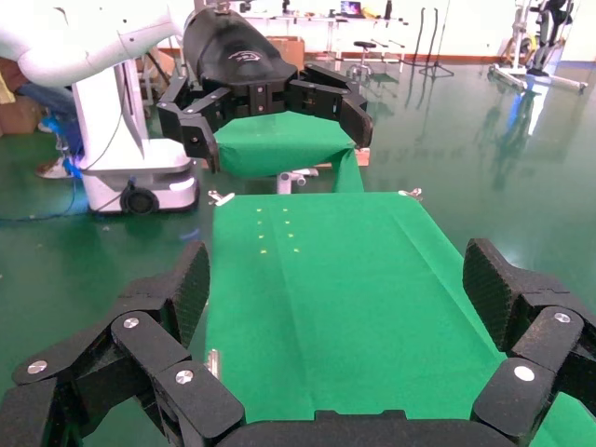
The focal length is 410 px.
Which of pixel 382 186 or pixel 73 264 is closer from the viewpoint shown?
pixel 73 264

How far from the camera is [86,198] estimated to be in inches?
84.07

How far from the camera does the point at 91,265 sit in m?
1.673

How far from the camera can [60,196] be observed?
215.4 centimetres

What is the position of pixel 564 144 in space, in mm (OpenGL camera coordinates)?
(1924, 569, -2847)

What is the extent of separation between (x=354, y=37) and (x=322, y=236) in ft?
13.316

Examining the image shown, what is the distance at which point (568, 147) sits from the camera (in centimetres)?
280.4

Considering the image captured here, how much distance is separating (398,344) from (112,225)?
1.622 meters

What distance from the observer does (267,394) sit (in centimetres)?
60.3

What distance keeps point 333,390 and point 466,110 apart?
3.440 metres

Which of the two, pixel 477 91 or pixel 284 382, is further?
pixel 477 91

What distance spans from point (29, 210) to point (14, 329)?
869mm

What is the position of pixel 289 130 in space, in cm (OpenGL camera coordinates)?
(-3.3, 36.7, -161.6)

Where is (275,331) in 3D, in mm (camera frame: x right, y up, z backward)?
(-39, -187, -706)

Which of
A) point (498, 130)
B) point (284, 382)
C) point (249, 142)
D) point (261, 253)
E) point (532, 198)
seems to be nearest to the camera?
point (284, 382)

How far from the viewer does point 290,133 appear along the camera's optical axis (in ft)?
5.211

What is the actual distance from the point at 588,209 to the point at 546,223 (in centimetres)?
32.8

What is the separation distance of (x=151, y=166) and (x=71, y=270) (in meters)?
0.551

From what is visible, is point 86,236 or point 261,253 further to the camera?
point 86,236

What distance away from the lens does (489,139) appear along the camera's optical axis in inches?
116.04

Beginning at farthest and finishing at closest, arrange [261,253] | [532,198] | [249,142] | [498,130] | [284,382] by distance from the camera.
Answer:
[498,130] > [532,198] > [249,142] > [261,253] > [284,382]

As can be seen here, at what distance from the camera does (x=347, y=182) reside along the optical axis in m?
1.544

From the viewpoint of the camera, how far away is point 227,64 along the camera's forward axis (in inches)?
11.87
